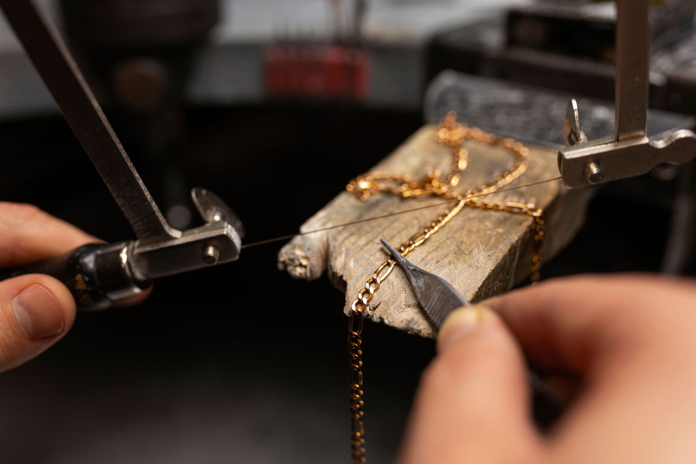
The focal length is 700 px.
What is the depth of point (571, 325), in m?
0.14
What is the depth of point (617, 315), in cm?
13.0
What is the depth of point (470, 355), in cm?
13.6
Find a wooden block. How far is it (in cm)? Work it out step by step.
Position in the image: (452, 248)
Edge pixels: (280, 268), (585, 195)
Size in pixels = sqrt((585 - 280)^2 + (268 - 195)^2) = 314 px
Real size: about 9.0 cm
Distance from the camera = focal length * real size / size in pixels = 700 * 9.0 / 314 = 20.1 cm
